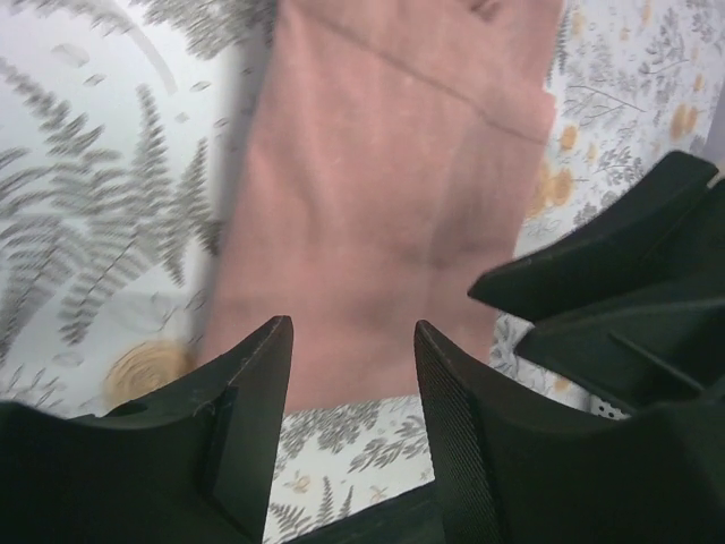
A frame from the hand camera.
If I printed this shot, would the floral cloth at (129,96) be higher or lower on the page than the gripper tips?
Higher
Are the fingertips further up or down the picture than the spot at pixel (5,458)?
Up
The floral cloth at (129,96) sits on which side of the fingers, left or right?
Left
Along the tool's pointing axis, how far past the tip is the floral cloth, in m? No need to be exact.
~0.07 meters
